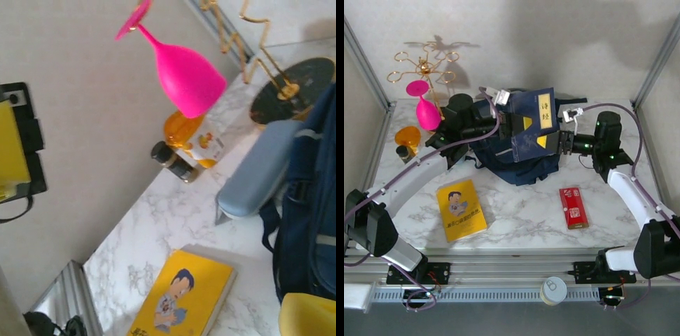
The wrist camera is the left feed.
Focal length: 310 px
Input: Range to the grey-blue pencil case at column 260, row 172 (cm)? No need to be exact.
Output: 46cm
Input: How far must the arm move sideways so the gripper is aligned with the grey-blue pencil case at column 260, row 172 (cm)? No need to be exact.
Output: right 19cm
